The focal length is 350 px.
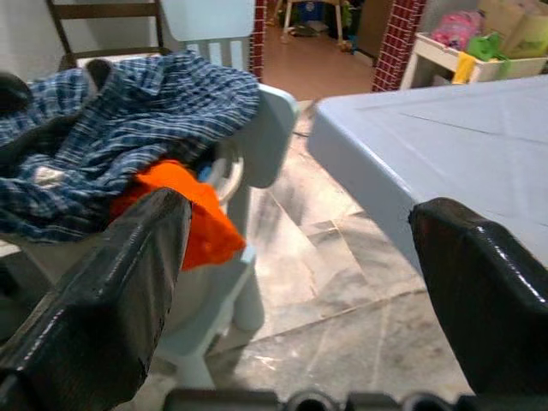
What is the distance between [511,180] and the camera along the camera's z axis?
25.8 cm

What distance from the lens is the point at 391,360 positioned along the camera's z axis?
919 millimetres

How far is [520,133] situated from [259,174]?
403 millimetres

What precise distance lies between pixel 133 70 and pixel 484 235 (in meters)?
0.646

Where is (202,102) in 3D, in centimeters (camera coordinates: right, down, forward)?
(-11.8, -16.6, 58.9)

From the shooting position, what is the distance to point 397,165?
253 millimetres

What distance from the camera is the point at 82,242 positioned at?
0.378m

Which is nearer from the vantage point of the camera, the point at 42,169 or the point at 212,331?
the point at 42,169

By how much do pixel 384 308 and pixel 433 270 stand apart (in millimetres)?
1032

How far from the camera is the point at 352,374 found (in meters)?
0.883

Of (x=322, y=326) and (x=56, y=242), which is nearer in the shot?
(x=56, y=242)

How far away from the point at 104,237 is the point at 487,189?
0.254 m

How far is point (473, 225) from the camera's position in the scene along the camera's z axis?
2.97 inches

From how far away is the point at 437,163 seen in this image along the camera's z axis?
261 mm

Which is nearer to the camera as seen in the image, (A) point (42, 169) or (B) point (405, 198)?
(B) point (405, 198)

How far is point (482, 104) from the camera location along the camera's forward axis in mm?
351

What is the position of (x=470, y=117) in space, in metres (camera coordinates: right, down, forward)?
(0.184, -0.078, 0.326)

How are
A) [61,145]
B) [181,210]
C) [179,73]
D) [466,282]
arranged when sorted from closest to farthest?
[466,282] < [181,210] < [61,145] < [179,73]

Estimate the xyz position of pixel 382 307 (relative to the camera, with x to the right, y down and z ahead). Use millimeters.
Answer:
(325, 315, 1036)

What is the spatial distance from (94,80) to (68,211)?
0.675 ft

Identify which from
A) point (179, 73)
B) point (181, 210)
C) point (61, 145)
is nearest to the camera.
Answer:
point (181, 210)

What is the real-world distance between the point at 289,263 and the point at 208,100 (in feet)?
2.228

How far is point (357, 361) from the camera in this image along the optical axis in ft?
2.981
